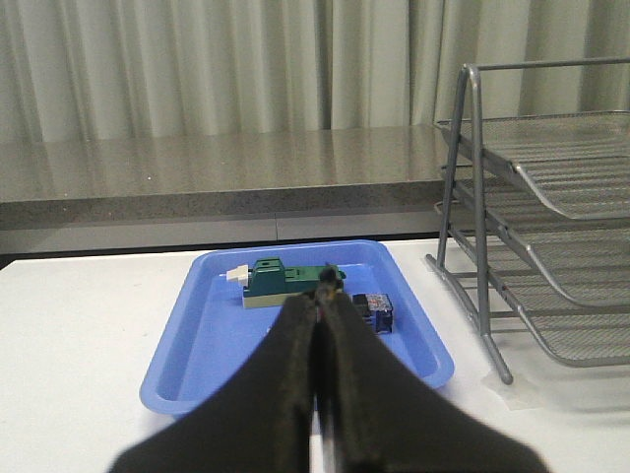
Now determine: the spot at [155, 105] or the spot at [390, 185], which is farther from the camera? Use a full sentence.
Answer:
Given the spot at [155, 105] and the spot at [390, 185], the farther one from the lens is the spot at [155, 105].
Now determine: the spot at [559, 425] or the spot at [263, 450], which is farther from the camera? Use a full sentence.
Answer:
Given the spot at [559, 425] and the spot at [263, 450], the farther one from the lens is the spot at [559, 425].
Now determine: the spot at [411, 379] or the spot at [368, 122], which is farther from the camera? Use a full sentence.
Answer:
Given the spot at [411, 379] and the spot at [368, 122], the farther one from the lens is the spot at [368, 122].
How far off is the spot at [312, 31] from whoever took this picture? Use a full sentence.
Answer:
Looking through the camera, the spot at [312, 31] is about 122.9 cm away.
